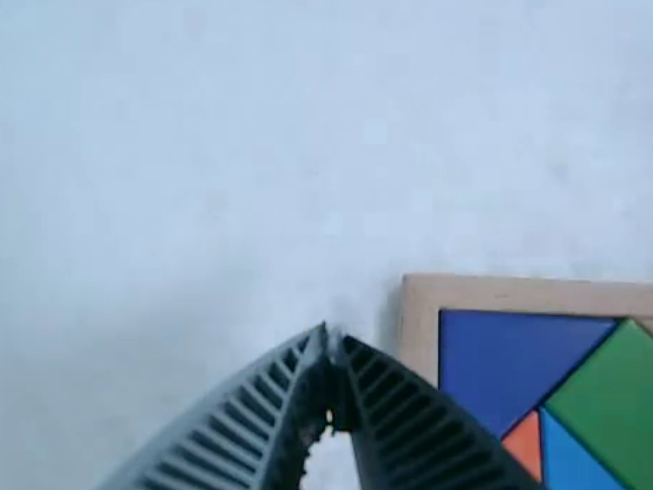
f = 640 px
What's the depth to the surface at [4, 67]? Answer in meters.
0.194 m
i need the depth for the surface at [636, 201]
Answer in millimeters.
178 mm
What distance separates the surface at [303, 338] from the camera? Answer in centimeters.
12.7 cm
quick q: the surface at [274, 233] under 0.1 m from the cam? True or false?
False
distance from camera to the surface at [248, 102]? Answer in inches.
7.5 in
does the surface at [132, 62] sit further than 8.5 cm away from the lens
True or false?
True
